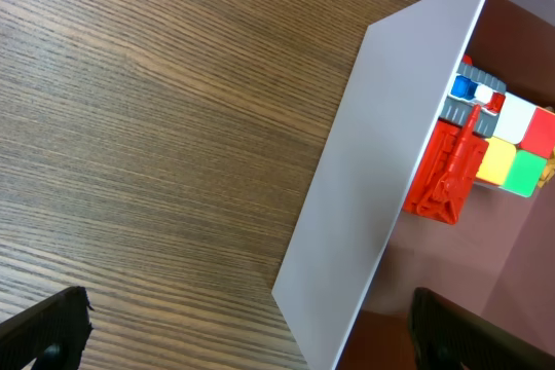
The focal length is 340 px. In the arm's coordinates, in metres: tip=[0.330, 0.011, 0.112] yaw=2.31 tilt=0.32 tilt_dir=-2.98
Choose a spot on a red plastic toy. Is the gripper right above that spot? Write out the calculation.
Red plastic toy: at (456, 149)
Where the gripper would land: (214, 202)
Gap right in the picture ≈ 0.112 m
Gap up in the picture ≈ 0.040 m
Picture right, in the arm's axes = (cos(yaw), sin(yaw)) = (cos(2.31), sin(2.31)) = (-0.674, 0.739)
Picture up, in the arm's axes = (-sin(yaw), cos(yaw)) = (-0.739, -0.674)
Move = gap right × picture right + gap up × picture up = 0.112 × (-0.674, 0.739) + 0.040 × (-0.739, -0.674) = (-0.105, 0.056) m
New position = tip + move = (0.330, 0.011) + (-0.105, 0.056) = (0.225, 0.067) m
Length of the move = √((-0.105)² + 0.056²) = 0.119 m
Lined up (within 0.02 m)? 0.119 ≥ 0.02, so no
